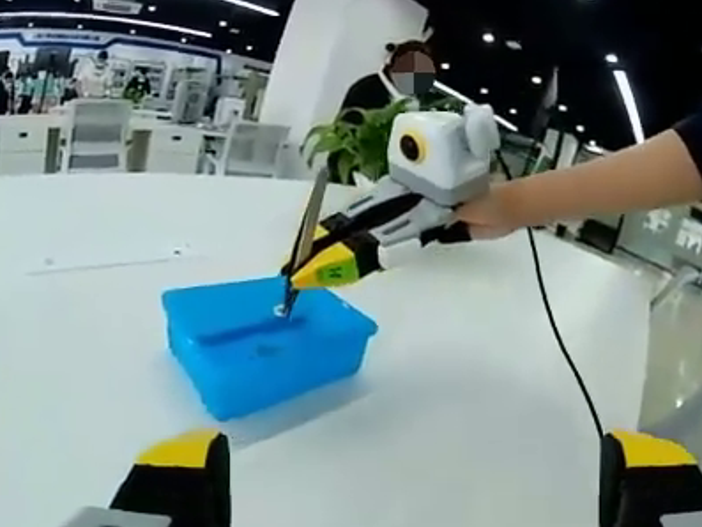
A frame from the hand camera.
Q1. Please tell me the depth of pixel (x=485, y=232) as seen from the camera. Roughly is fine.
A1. Maybe 33 cm.

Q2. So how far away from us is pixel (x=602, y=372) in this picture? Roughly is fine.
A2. I'd estimate 43 cm.

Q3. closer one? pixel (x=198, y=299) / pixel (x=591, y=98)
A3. The closer one is pixel (x=198, y=299).

